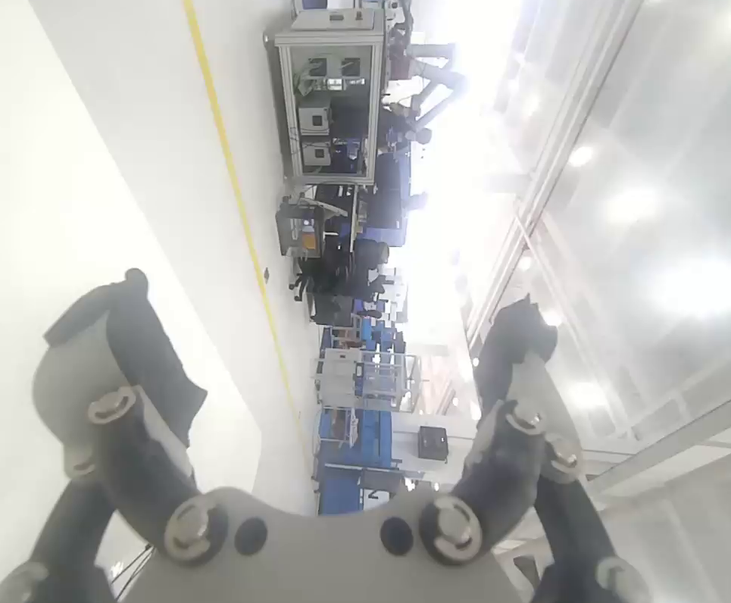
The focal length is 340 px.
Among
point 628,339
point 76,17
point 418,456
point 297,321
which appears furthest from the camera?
point 418,456

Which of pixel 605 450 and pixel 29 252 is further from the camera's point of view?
pixel 605 450

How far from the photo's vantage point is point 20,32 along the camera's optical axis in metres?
0.22

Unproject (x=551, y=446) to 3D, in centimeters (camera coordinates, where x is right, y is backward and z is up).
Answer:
(4.4, -8.8, -3.5)

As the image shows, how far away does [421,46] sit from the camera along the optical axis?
3345 mm

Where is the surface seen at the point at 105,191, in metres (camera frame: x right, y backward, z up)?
(-0.267, -0.316, 0.113)

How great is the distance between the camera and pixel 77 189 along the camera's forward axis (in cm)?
28.3

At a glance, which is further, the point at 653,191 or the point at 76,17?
the point at 653,191

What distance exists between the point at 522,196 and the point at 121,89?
668.5cm

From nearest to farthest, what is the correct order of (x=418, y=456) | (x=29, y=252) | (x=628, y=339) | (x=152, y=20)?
(x=29, y=252)
(x=152, y=20)
(x=628, y=339)
(x=418, y=456)

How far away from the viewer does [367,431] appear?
19.159 ft

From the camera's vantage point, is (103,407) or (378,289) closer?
(103,407)

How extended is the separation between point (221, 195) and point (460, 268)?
601.2 centimetres

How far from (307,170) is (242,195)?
1.18 metres

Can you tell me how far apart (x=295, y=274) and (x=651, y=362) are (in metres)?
4.64

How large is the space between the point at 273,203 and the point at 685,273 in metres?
4.67

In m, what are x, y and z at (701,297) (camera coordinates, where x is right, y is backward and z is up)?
(3.625, -4.110, 0.056)

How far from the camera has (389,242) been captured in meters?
4.07

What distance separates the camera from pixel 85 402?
0.07 metres

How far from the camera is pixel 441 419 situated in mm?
6229

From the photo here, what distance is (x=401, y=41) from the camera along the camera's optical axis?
3.04 meters

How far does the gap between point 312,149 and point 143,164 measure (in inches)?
81.92

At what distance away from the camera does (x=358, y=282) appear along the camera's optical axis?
178.43 inches
